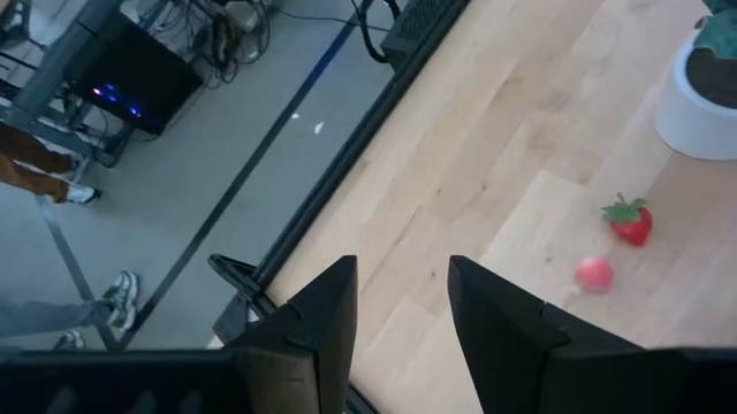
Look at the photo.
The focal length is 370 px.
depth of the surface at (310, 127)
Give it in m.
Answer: It's 1.720 meters away.
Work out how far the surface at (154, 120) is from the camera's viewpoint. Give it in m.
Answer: About 2.157 meters from the camera.
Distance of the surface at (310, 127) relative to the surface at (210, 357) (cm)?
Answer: That's roughly 175.3 centimeters.
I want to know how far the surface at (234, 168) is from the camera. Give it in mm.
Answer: I'd say 1864 millimeters.
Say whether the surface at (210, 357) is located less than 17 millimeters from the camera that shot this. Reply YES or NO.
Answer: NO
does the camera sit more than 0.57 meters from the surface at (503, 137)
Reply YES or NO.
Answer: NO
